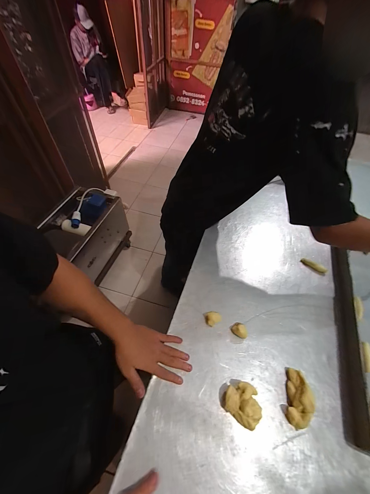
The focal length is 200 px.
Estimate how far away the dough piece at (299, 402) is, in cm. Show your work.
Edge pixels: (299, 370), (298, 430)
Actual span ≈ 12.0 cm
Span in the image = sqrt((299 - 298)^2 + (430 - 370)^2) = 60 px
Distance = focal length * actual span / span in the image = 200 * 12.0 / 60 = 40.0 cm
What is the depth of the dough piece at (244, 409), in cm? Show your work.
Edge pixels: (246, 382), (246, 429)
Actual span ≈ 9.3 cm
Span in the image = 429 - 382 = 47 px
Distance = focal length * actual span / span in the image = 200 * 9.3 / 47 = 39.6 cm
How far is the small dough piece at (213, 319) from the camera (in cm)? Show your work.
Edge pixels: (204, 318), (221, 318)
Actual span ≈ 4.1 cm
Span in the image = 221 - 204 = 17 px
Distance = focal length * actual span / span in the image = 200 * 4.1 / 17 = 48.2 cm
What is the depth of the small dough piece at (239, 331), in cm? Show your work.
Edge pixels: (230, 330), (247, 330)
Actual span ≈ 3.9 cm
Span in the image = 247 - 230 = 17 px
Distance = focal length * actual span / span in the image = 200 * 3.9 / 17 = 45.9 cm
